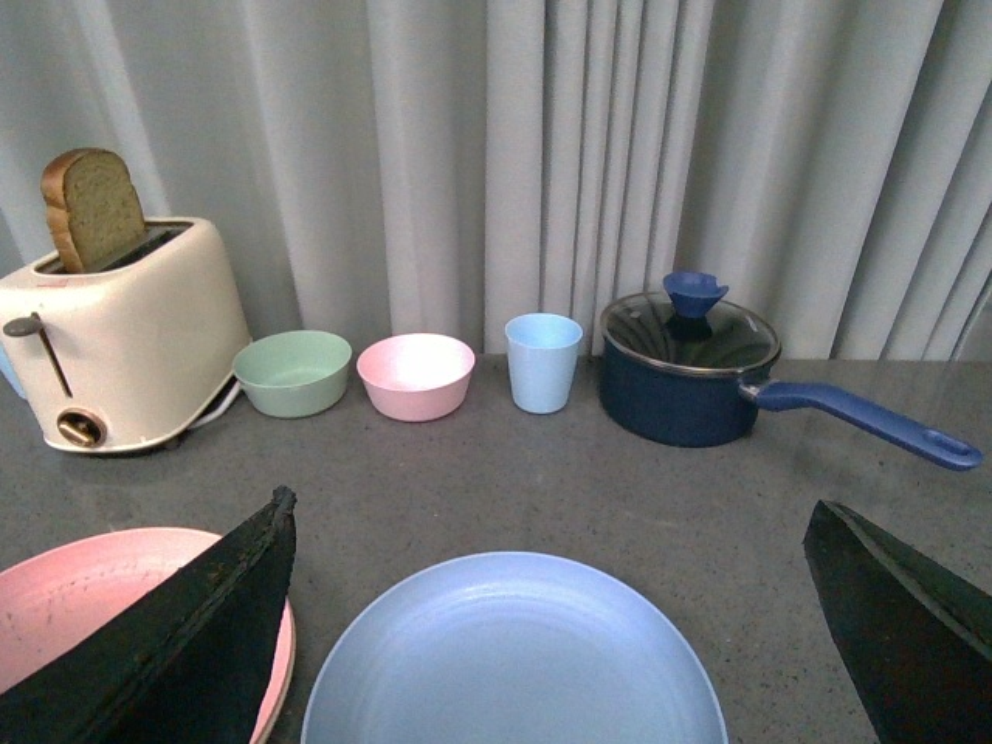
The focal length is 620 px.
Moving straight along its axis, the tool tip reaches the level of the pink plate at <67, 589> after 202mm.
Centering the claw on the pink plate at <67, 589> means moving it 291mm to the left and 251mm down.
